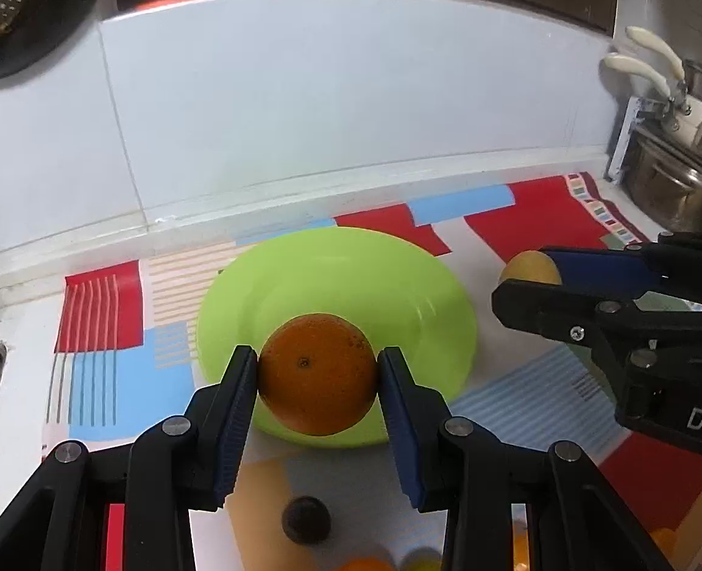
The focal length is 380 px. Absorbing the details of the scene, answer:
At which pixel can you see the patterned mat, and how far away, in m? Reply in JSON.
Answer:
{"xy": [102, 311], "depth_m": 0.287}

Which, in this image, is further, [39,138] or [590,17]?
[590,17]

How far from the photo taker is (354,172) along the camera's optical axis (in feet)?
1.248

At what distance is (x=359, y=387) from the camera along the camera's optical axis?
0.106 m

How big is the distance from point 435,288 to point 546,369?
0.395 feet

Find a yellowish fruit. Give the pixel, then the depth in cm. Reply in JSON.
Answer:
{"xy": [526, 266], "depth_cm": 13.8}

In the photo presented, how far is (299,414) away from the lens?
0.334ft

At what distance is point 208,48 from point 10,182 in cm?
22.5

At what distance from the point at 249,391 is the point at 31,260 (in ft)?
1.149

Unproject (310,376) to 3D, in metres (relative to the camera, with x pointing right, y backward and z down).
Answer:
(-0.011, -0.102, 0.025)

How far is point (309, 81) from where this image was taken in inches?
11.68

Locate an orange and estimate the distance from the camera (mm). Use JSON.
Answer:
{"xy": [317, 375], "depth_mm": 102}

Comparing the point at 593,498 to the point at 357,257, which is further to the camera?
the point at 357,257

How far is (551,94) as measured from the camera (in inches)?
15.96

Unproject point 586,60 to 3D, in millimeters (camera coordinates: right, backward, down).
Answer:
(347, -384, -308)

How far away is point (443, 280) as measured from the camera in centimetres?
32.0

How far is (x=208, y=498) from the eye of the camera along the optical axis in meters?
0.062

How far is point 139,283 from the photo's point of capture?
31.2 cm

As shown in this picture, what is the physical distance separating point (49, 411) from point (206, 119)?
27.5cm

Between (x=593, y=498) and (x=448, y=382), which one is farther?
(x=448, y=382)

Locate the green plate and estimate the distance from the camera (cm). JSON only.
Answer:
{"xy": [419, 274], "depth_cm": 32.9}
